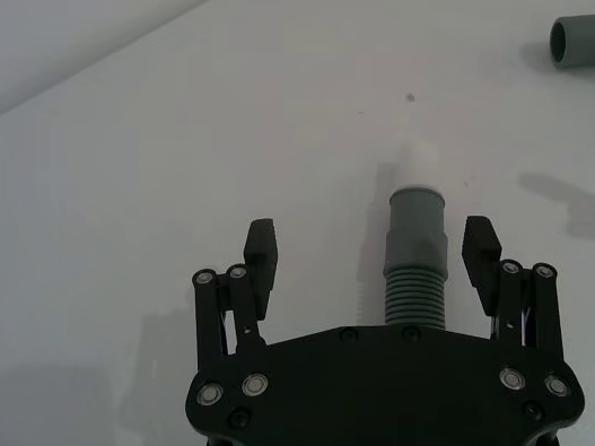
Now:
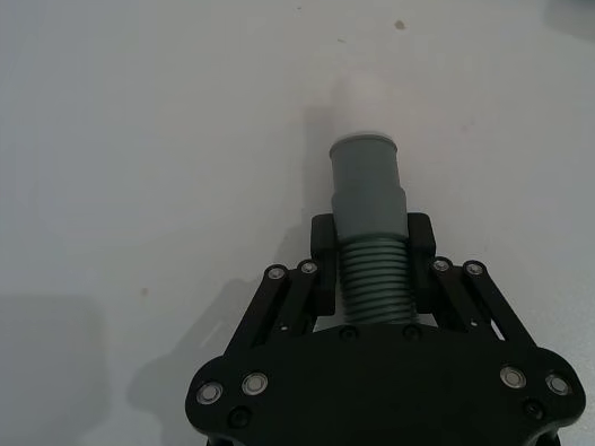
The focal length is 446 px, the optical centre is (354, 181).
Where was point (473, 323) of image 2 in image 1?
on the gripper
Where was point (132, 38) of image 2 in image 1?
[193, 131]
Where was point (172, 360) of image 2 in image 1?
hidden
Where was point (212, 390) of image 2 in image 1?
on the gripper
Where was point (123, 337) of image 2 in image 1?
[191, 371]
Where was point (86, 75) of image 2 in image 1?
[157, 161]
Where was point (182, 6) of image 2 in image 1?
[231, 103]
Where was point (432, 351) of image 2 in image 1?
on the gripper
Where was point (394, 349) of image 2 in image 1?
on the gripper
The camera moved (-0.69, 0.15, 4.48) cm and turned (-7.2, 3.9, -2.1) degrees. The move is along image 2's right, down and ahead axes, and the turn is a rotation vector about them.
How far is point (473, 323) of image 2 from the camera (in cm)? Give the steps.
In image 1: it moves with the camera, so can't triangulate
Depth by eye ≈ 12.7 cm
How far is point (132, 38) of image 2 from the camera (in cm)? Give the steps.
In image 1: (193, 131)
Lens distortion: small
Corrected for the turn = (193, 131) rotated by (7.2, -3.9, 2.1) degrees = (157, 64)
Parallax in y = 64 - 38 = 26 px
Pixels from centre = 64 - 181 = -117 px
Depth = (focal length × move down - pixels from centre × move ahead) / parallax = (446 × 0.15 - (-117) × 4.48) / 26 = (66.9 - (-524.16)) / 26 = 591.06 / 26 = 22.7 cm
